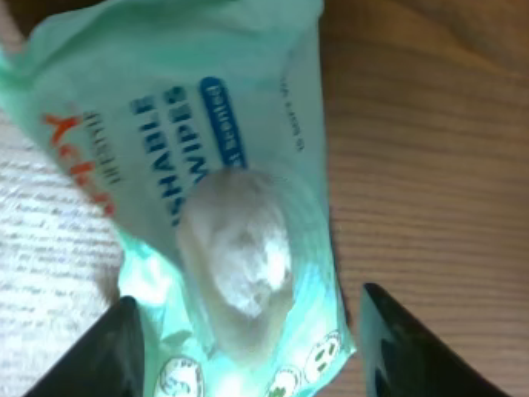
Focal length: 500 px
Please give the horizontal and the vertical move that line up the jaws with the package. I need it in cm. Just 1.4 centimetres to the left and 4.5 centimetres up.
In gripper-forward terms, how far away is the package from the tips (cm)? 1.3 centimetres or so.
